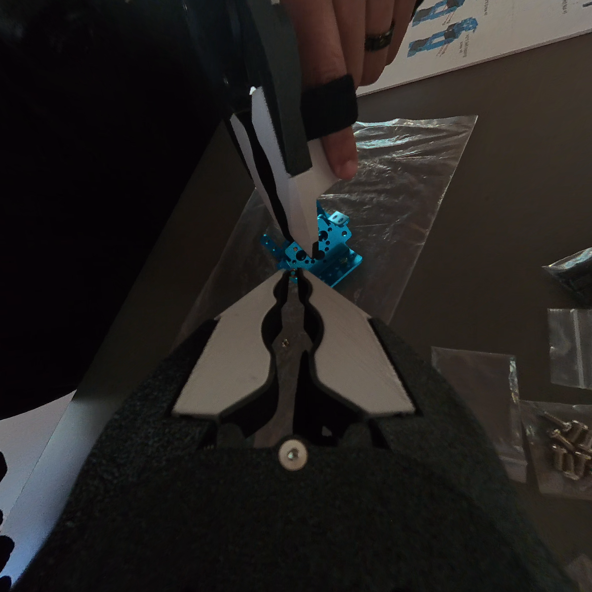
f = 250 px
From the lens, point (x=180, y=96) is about 29 centimeters away.
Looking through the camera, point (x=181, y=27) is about 27 centimeters away.
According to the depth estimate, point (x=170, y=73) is 27 centimeters from the camera.
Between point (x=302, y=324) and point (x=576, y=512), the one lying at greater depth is point (x=302, y=324).
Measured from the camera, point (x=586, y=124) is 15 centimeters away.
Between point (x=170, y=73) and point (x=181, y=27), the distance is 5 centimeters.
